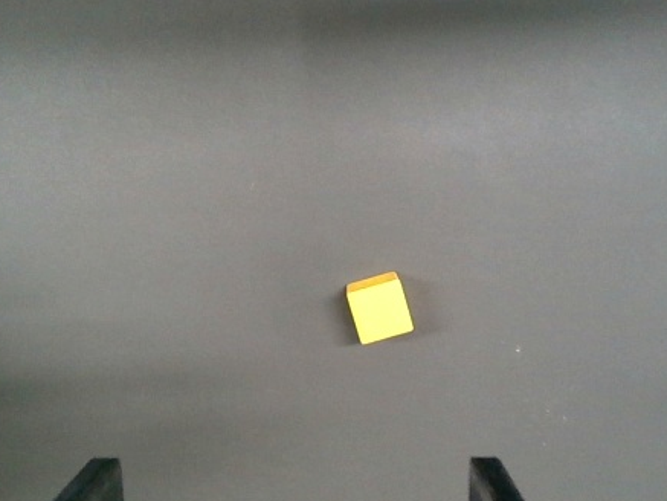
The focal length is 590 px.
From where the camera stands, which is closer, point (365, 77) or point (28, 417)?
point (365, 77)

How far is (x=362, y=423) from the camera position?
60.3 cm

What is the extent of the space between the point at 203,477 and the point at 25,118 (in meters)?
0.405

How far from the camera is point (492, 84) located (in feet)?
1.867

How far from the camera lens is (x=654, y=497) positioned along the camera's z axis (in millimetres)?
610

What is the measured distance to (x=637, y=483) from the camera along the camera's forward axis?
1.997 feet

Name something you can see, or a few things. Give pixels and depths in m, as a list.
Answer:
- block [380,309]: 0.541 m

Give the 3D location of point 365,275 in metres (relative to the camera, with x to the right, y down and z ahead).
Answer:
(0.031, 0.025, 0.588)

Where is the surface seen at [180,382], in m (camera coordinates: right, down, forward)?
(-0.157, 0.136, 0.600)

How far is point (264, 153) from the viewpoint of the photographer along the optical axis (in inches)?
22.69

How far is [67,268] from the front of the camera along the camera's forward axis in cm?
58.9

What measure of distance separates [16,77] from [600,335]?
2.068 feet

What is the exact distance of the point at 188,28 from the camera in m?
0.565

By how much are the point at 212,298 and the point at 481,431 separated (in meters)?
0.307

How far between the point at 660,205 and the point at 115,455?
1.992ft

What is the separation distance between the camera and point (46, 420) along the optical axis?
0.605 meters
